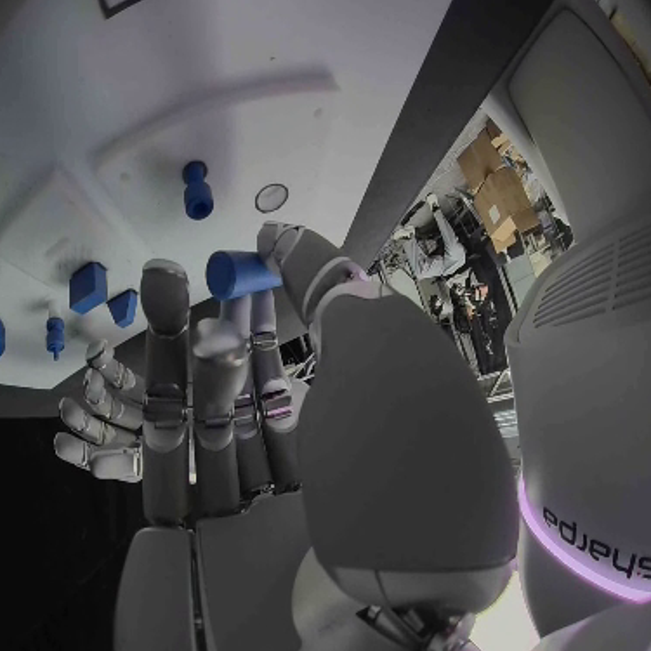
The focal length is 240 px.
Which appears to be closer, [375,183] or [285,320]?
[375,183]

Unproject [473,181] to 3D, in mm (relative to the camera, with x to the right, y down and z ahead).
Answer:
(1295, -1037, 1702)

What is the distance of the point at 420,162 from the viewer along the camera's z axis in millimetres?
179

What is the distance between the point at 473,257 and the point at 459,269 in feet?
0.62

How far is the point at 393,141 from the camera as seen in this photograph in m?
0.15

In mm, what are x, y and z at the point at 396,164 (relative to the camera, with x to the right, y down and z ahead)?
(58, -106, 171)

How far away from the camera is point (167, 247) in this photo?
4.84 inches

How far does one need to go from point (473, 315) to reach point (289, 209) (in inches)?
107.99

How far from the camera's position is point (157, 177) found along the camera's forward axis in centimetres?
8.3

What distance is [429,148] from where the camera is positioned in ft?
0.55

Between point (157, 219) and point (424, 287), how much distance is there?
10.237ft

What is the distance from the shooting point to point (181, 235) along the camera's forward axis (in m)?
0.12

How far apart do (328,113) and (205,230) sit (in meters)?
0.09

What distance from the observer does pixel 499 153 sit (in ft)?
4.62

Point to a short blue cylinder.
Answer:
(238, 271)

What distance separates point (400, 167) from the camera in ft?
0.58

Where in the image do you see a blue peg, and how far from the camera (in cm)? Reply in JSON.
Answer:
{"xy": [197, 191], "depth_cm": 8.6}

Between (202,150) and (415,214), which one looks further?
(415,214)

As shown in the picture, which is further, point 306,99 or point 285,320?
point 285,320
